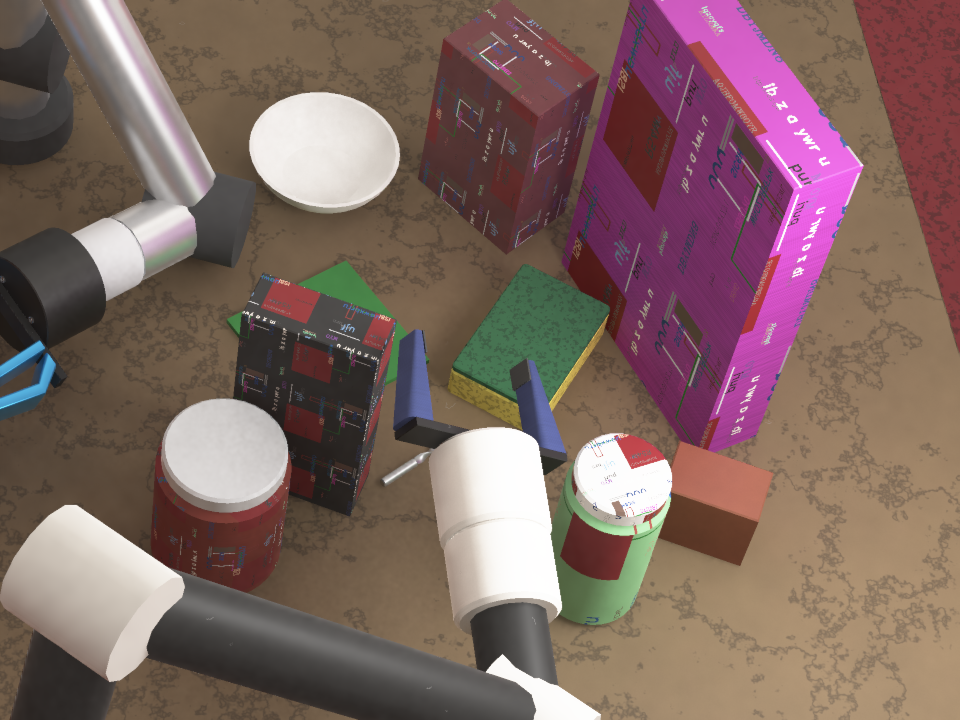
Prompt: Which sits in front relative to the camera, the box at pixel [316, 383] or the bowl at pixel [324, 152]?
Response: the box

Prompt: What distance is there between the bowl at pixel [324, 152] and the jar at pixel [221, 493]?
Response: 41 cm

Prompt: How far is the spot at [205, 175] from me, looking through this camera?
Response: 178 cm

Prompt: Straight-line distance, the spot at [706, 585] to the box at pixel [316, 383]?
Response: 32 cm

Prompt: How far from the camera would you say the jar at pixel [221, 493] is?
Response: 159 cm

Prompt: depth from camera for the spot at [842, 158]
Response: 158 cm

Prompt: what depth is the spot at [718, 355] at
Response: 172 cm

